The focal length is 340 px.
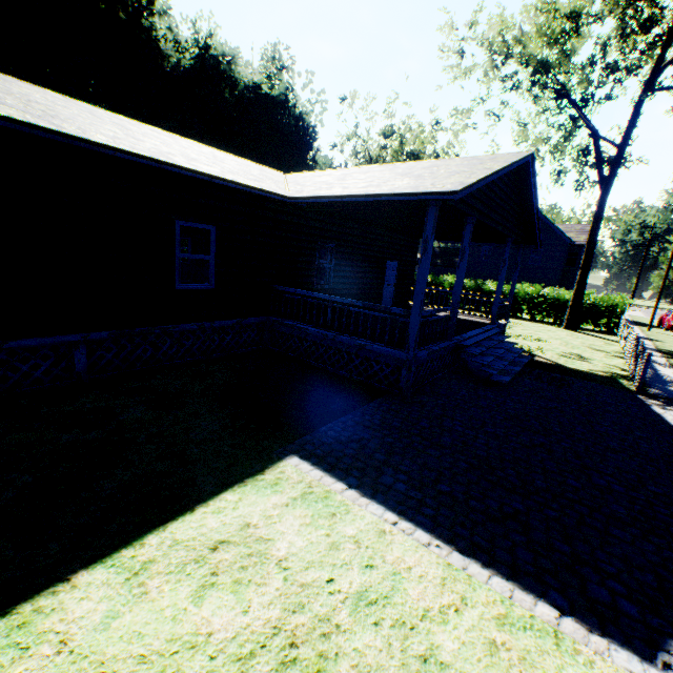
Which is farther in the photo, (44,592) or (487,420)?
(487,420)

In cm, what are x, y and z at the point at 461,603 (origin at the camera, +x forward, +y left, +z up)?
(320, -119, -254)

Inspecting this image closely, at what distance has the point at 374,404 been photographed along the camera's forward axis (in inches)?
294

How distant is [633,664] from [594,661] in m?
0.33

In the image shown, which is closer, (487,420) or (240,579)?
(240,579)

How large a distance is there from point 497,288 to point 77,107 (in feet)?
46.9

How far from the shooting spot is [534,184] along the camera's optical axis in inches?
444

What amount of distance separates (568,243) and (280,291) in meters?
34.3

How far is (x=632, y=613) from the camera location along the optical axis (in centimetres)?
327

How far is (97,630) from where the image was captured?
268cm

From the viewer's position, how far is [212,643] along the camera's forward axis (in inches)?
105

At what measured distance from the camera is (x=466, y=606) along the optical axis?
10.4ft

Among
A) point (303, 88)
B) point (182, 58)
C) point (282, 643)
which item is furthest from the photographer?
point (303, 88)

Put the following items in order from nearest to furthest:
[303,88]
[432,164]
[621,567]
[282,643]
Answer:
[282,643]
[621,567]
[432,164]
[303,88]

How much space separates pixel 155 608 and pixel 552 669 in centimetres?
334

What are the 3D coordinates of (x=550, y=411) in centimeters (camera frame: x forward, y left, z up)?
(806, -513, -180)

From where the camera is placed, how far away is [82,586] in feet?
9.86

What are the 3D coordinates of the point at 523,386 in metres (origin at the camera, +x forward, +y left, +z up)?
(9.73, -5.40, -1.44)

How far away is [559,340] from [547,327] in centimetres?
478

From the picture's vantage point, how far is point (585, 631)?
305 cm

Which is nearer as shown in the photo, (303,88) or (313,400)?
(313,400)

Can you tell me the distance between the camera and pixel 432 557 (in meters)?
3.67

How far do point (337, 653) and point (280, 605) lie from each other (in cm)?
62
